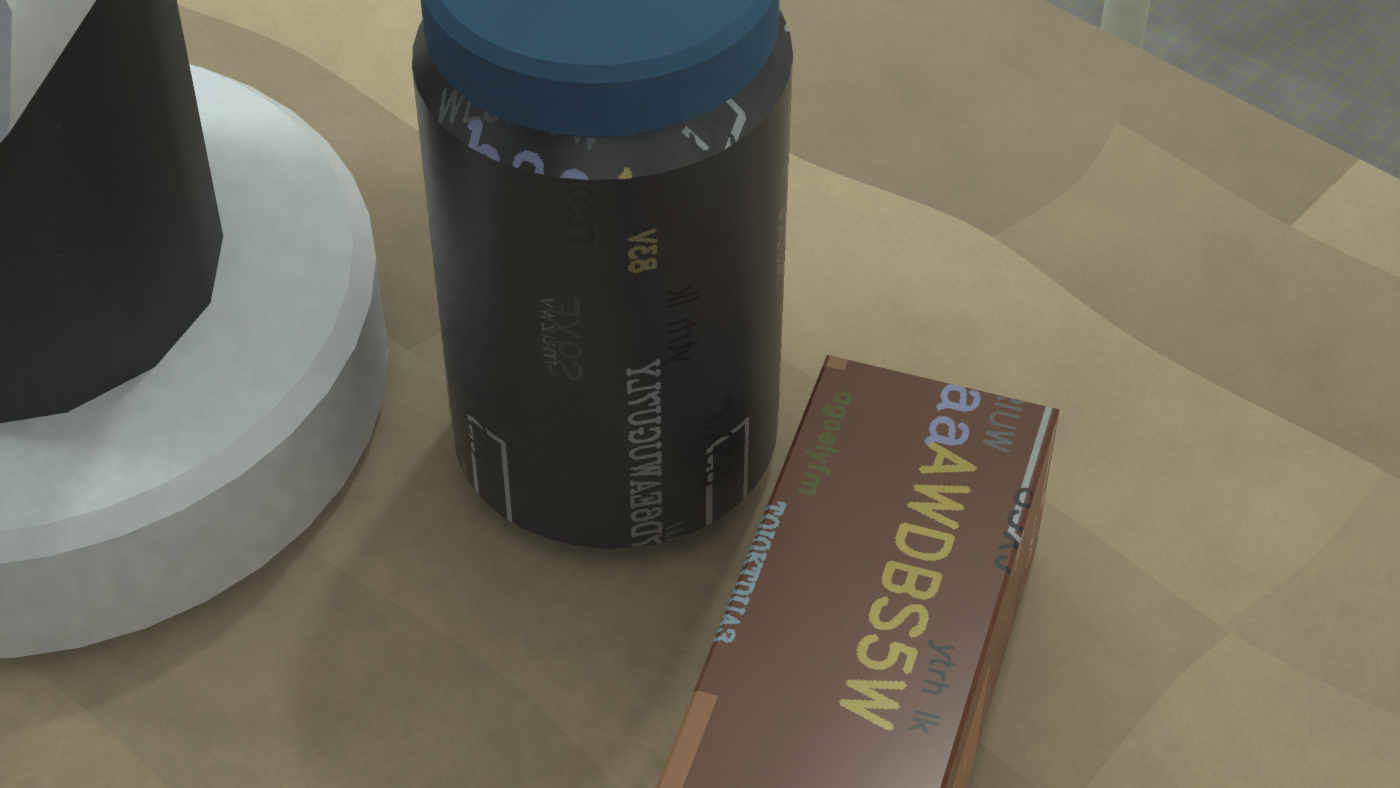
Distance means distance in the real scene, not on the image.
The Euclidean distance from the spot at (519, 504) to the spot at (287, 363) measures 5.1 cm.
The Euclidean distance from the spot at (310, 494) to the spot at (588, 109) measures 11.6 cm.
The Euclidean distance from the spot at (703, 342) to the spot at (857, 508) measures 4.0 cm.
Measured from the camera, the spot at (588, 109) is 38.2 cm away.
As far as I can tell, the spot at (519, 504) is 45.8 cm from the camera.
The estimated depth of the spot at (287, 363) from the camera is 45.2 cm.
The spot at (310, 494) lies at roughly 46.1 cm from the camera.
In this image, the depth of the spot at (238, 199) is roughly 48.2 cm.
